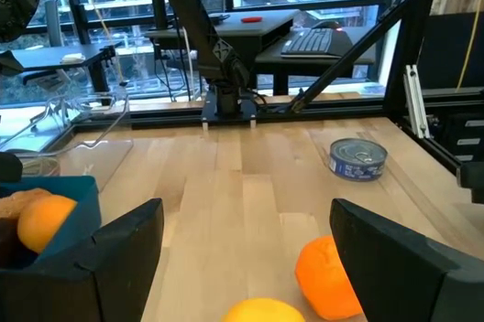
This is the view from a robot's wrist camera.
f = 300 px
To line the gripper up with the can, it needs to move 21.7 cm to the right.
Relative to my fingers, the orange fruit located at column 45, row 213 is on my left.
Measured sideways from the fingers, the position of the yellow fruit located at column 267, row 308 is 3.2 cm to the right.
